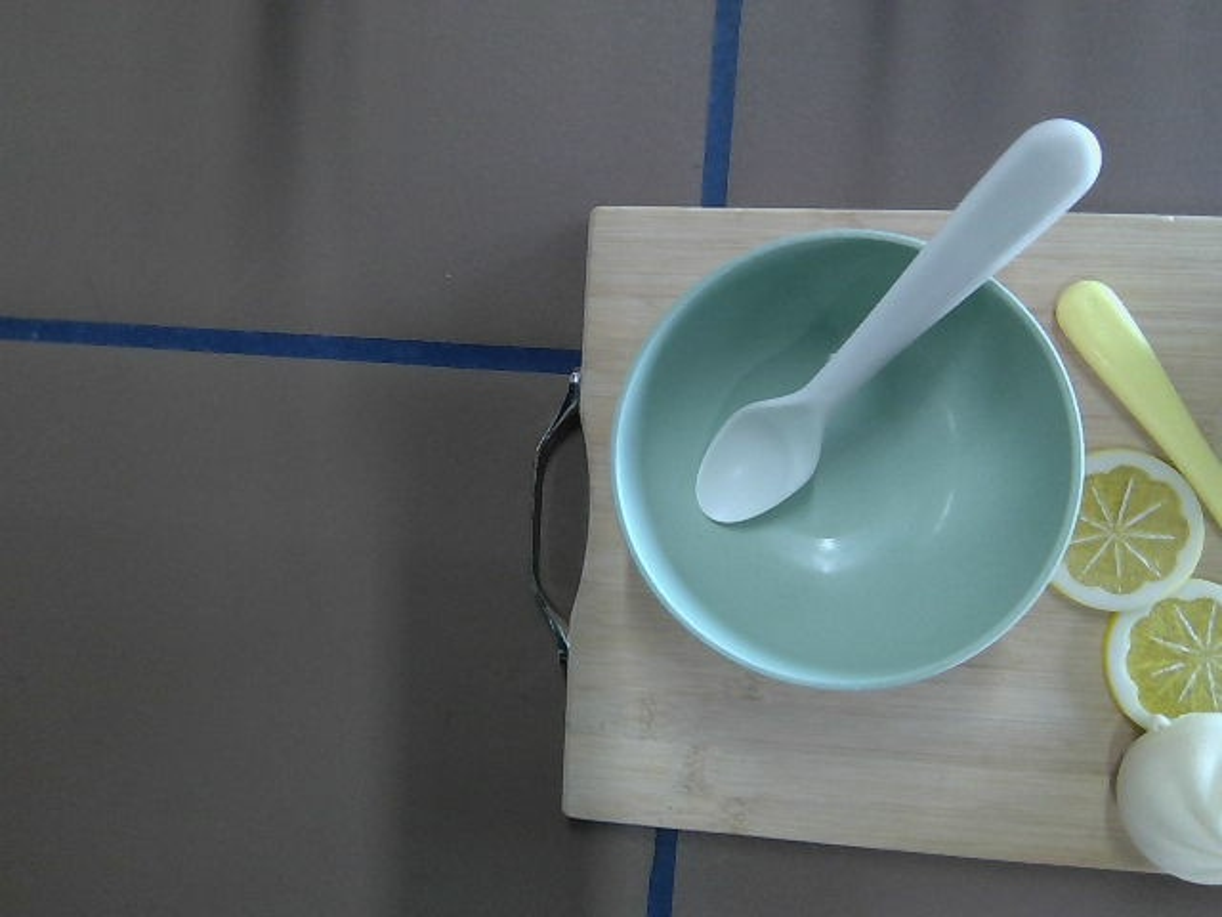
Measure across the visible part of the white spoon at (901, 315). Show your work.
Actual size ≈ 16.1 cm
Edges: (705, 512), (1087, 130)
Apparent size = sqrt((1087 - 705)^2 + (512 - 130)^2) = 540 px
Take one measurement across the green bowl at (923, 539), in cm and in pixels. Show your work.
Actual size ≈ 13.5 cm
Edges: (642, 354), (1053, 570)
Apparent size = sqrt((1053 - 642)^2 + (570 - 354)^2) = 464 px
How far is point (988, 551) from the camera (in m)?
0.275
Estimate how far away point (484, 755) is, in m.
0.365
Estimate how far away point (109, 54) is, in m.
0.375
